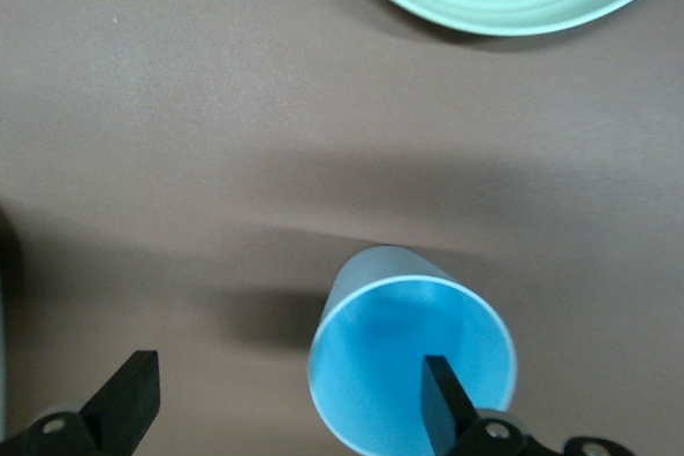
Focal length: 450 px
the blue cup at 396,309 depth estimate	24.6 cm
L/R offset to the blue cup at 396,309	5.3 cm right
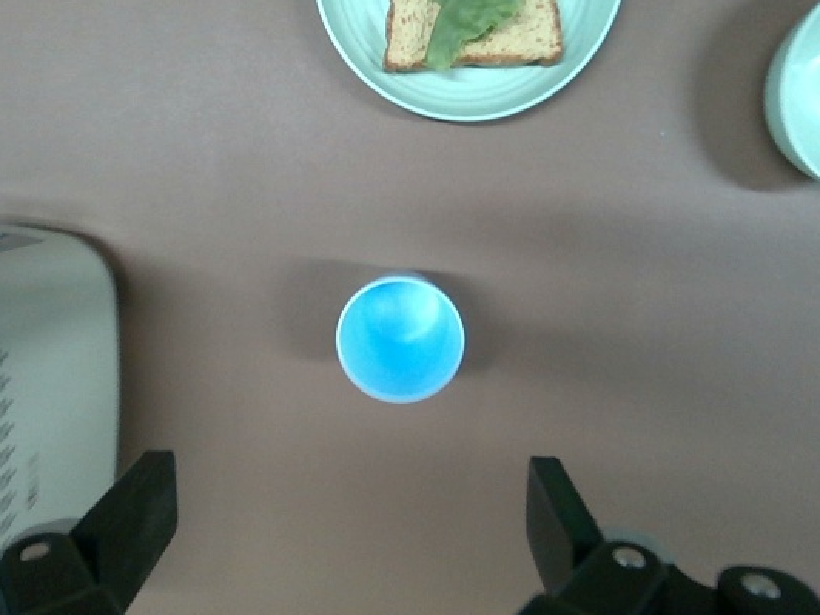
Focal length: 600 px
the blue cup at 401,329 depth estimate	43.6 cm
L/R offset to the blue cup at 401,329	1.8 cm right
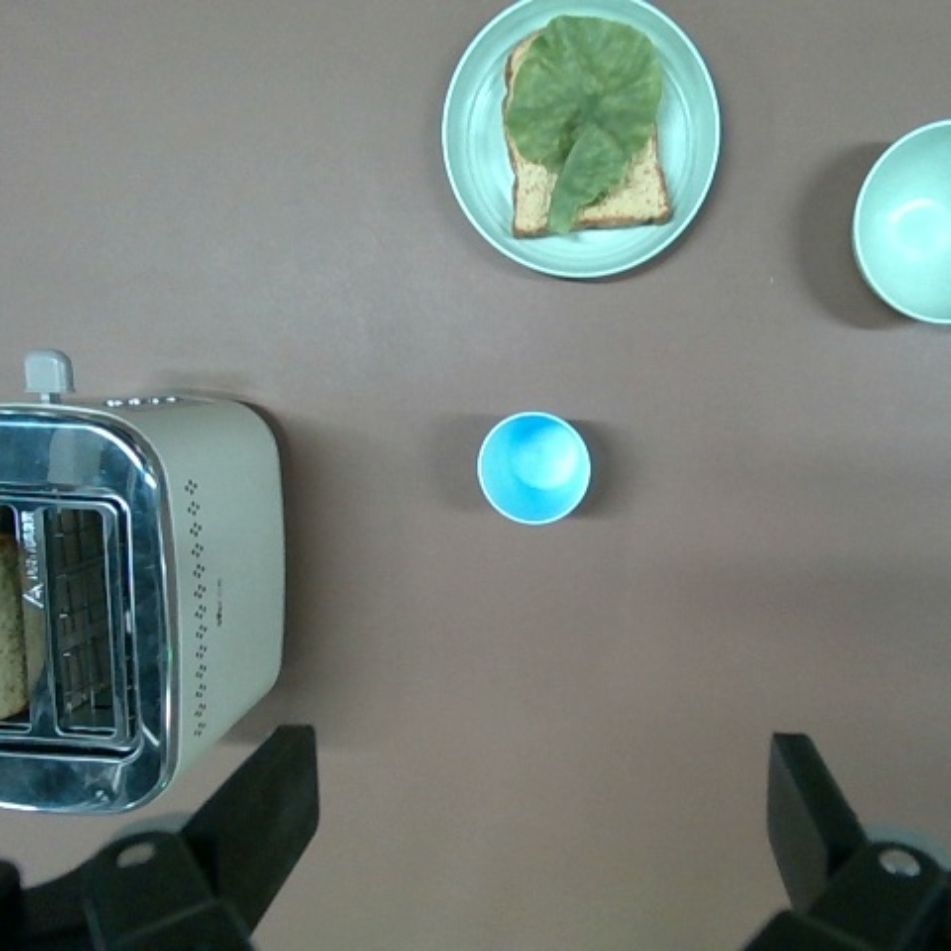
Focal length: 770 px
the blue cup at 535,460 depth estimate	59.6 cm
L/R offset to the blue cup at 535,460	3.4 cm left
